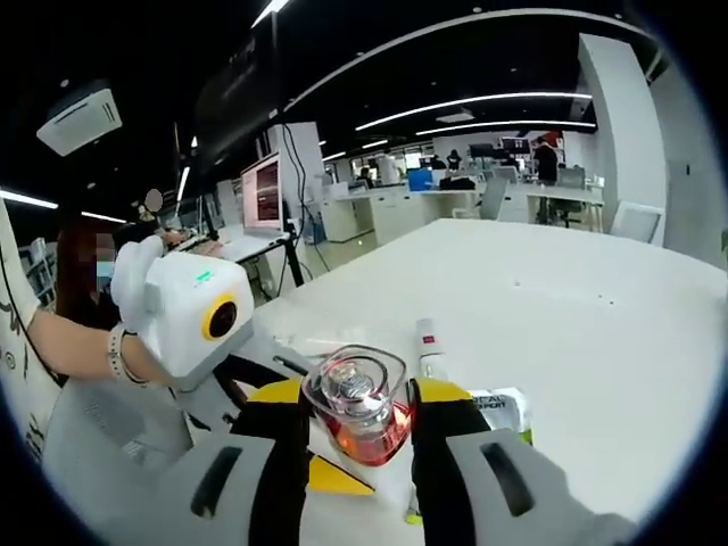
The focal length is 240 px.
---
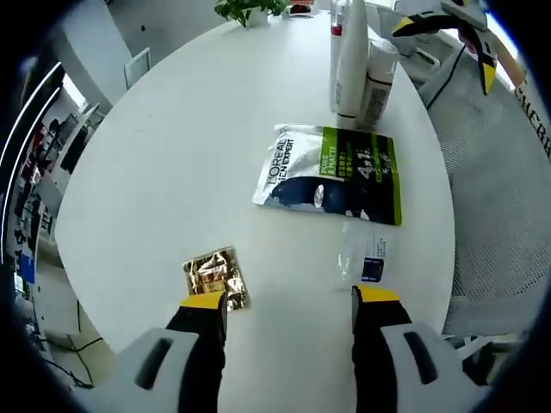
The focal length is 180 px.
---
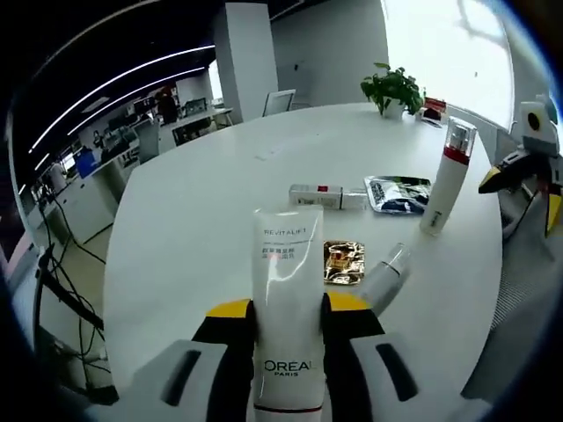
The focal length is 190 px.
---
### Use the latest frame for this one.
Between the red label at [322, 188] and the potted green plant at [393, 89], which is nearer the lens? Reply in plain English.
The red label sits closer.

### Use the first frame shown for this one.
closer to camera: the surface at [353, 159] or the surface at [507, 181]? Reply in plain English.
The surface at [507, 181] sits closer.

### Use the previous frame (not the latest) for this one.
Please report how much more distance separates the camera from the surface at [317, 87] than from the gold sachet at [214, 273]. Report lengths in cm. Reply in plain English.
Something like 9.0 centimeters.

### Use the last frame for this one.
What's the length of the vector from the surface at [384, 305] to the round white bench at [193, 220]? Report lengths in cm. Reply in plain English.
The distance is about 31.8 centimeters.

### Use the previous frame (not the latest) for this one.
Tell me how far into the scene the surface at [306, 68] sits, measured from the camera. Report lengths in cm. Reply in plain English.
It's roughly 29.1 centimeters from the lens.

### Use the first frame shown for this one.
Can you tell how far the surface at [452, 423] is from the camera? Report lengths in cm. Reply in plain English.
Close to 7.0 centimeters.

